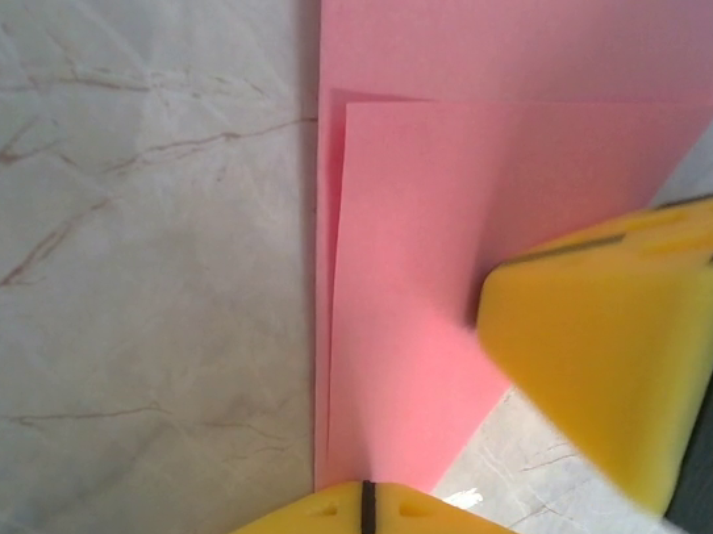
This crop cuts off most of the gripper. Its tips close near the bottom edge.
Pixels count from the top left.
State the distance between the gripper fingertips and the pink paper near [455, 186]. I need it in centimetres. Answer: 5.8 centimetres.
